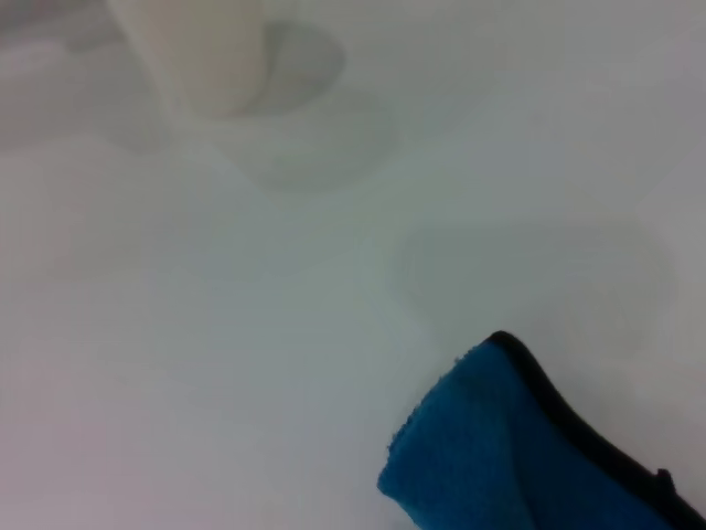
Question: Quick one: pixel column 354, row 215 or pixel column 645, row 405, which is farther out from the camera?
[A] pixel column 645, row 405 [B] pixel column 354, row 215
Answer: B

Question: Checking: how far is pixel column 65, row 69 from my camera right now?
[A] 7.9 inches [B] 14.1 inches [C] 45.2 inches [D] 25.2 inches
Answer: B

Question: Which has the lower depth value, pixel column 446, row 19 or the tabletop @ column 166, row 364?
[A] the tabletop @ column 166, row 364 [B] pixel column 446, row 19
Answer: A

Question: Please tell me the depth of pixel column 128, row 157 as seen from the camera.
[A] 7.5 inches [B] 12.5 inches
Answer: B

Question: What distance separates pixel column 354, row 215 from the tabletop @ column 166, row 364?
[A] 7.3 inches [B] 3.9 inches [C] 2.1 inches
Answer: B

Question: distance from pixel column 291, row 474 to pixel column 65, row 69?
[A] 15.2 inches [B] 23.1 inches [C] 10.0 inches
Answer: C

